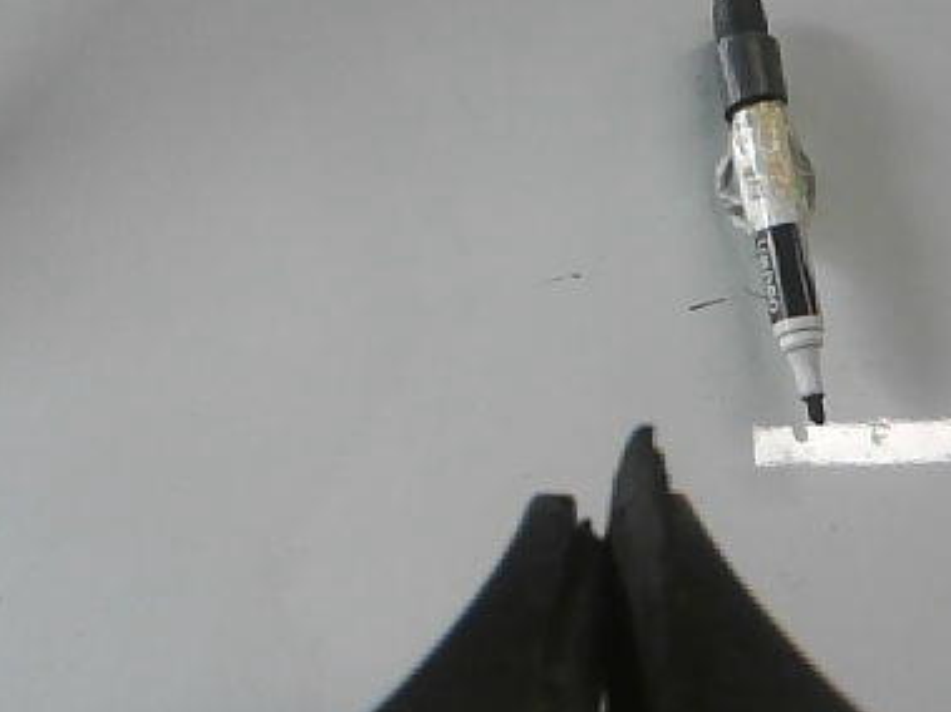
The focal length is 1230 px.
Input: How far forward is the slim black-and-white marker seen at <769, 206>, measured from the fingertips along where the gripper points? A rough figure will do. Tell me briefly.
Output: Approx. 25 cm.
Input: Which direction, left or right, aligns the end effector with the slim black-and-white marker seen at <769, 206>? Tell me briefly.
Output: Confirmed: right.
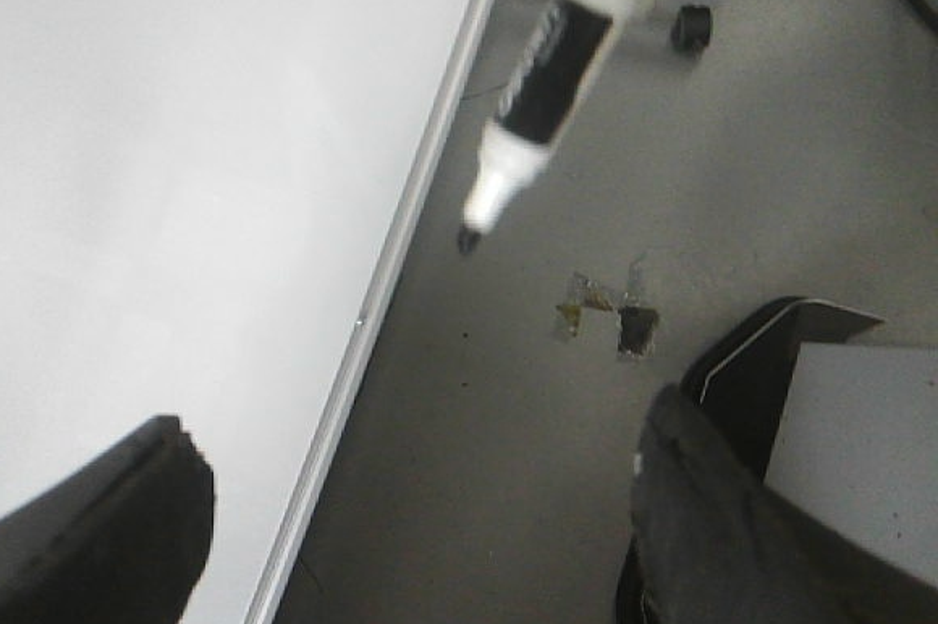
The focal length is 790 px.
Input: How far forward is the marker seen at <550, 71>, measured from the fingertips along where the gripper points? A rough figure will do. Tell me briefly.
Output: Approx. 6 cm.
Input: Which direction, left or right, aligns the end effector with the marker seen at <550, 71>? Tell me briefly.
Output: Confirmed: right.
